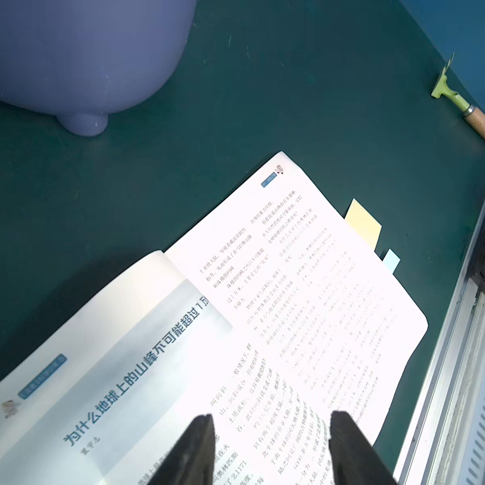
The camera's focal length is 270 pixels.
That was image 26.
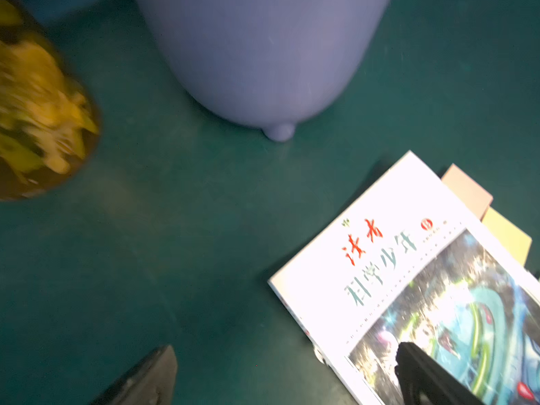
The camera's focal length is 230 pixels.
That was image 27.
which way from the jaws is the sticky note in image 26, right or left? Right
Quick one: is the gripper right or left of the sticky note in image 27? Left
